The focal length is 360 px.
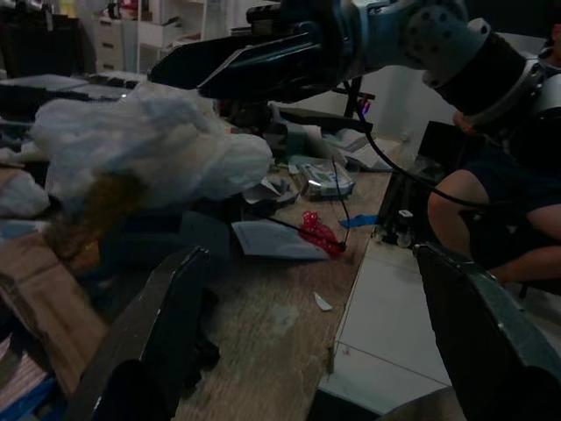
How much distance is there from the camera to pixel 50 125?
28.0 centimetres

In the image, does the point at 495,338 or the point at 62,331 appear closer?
the point at 495,338

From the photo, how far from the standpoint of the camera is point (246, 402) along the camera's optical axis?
0.679 ft

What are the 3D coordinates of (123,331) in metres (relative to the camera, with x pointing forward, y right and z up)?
(0.069, -0.032, -0.024)

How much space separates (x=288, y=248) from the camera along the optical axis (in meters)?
0.339

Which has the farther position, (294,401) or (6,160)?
(6,160)

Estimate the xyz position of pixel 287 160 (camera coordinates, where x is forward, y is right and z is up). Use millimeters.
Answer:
(553, 3, 75)

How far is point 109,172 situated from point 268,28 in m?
0.166

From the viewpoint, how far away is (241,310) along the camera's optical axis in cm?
27.1

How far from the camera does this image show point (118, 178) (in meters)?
0.286

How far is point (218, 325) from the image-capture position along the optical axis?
25.4cm

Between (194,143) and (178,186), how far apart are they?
3.9cm

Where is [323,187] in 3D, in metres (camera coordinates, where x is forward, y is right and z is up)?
(0.465, 0.048, 0.028)

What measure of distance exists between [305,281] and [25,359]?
0.662 ft

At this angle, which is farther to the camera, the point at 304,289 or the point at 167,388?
the point at 304,289

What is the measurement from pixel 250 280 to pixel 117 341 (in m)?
0.239

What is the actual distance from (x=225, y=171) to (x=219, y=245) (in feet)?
0.229

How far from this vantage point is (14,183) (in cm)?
30.7

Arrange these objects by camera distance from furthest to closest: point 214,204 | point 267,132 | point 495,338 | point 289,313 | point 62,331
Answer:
point 267,132
point 214,204
point 289,313
point 62,331
point 495,338

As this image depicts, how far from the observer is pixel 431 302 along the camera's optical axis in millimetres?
97

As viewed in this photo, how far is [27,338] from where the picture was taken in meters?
0.211

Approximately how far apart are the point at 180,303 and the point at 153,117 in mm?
235

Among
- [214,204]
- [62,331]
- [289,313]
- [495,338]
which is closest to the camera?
[495,338]
